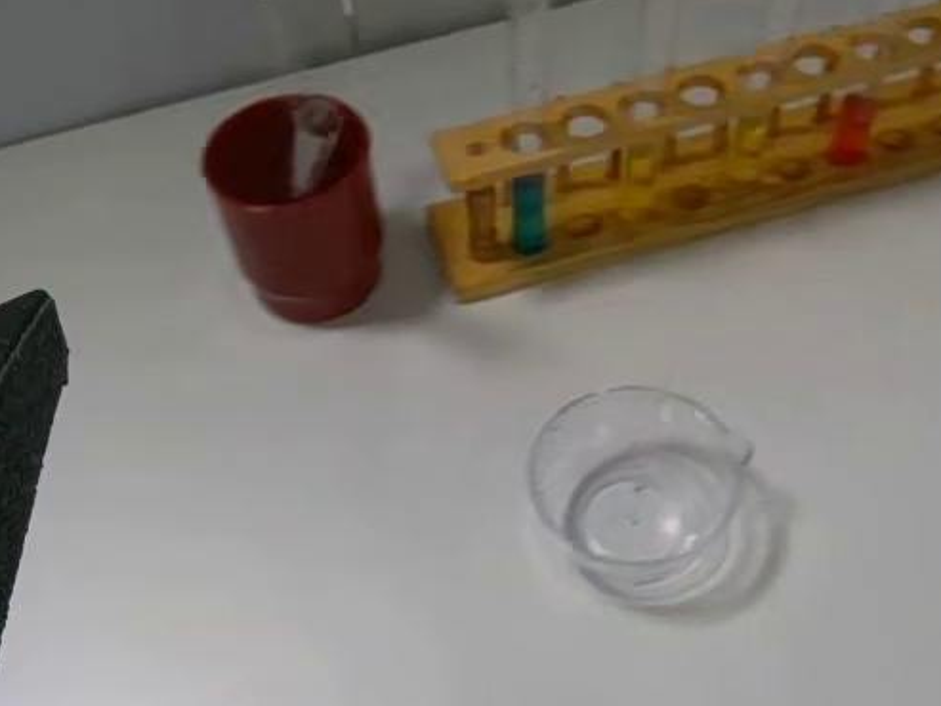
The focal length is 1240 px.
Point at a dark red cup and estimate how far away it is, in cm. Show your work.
Location: (302, 235)
Opposite edges: (279, 96), (307, 323)
Size in the image = sqrt((307 - 279)**2 + (323 - 96)**2) = 229 px
Real size ~ 11.3 cm
Depth = focal length * real size / size in the image = 1240 * 11.3 / 229 = 61.2 cm
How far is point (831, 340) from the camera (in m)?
0.58
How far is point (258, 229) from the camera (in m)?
0.57
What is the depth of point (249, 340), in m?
0.62
